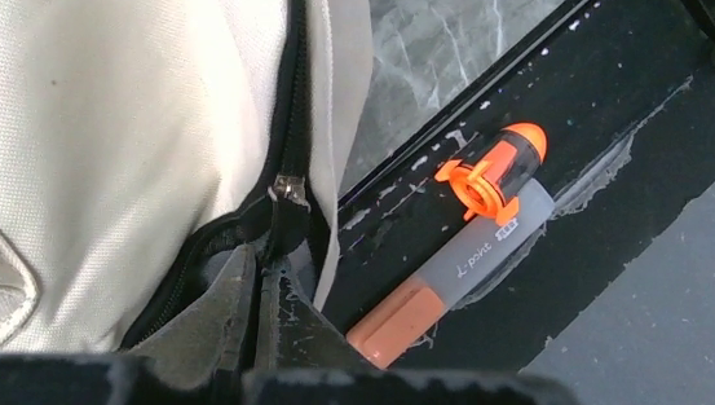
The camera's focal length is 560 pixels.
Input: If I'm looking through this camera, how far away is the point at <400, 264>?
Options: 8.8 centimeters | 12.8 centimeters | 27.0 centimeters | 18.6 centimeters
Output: 27.0 centimeters
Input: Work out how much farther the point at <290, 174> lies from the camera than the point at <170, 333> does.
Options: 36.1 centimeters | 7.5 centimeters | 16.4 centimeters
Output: 7.5 centimeters
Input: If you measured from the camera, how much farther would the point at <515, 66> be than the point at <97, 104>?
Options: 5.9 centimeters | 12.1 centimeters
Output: 12.1 centimeters
